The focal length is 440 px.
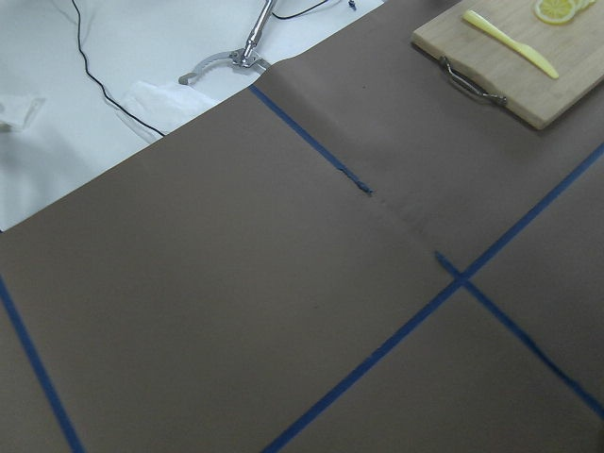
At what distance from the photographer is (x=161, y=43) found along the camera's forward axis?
2.214 ft

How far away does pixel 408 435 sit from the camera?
409 millimetres

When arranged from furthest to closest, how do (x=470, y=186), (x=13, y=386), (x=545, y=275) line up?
(x=470, y=186)
(x=545, y=275)
(x=13, y=386)

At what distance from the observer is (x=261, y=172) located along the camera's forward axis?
50.9 centimetres

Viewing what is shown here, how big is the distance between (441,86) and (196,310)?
0.422 meters

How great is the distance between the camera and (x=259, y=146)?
0.523m

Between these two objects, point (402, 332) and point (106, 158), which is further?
point (106, 158)

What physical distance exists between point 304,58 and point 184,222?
27.6 cm

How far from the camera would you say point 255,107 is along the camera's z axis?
0.548m

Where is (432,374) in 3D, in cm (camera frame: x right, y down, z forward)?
(12.9, 14.4, 43.5)

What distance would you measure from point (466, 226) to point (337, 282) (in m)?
0.167

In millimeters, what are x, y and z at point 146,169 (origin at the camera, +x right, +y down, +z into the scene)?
(-174, -67, 492)

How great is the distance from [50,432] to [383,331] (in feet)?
1.027

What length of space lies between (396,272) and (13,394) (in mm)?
379

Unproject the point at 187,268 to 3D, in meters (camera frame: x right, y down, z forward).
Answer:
(-0.118, 0.040, 0.448)

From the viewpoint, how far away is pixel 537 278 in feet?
1.546

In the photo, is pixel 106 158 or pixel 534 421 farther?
pixel 106 158

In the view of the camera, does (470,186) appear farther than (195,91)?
No

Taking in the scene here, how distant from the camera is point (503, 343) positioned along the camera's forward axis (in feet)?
1.481

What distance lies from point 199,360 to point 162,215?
158mm

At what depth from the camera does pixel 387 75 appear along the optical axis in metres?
0.583

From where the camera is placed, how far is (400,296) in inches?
18.30

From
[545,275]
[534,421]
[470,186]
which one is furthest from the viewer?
[470,186]
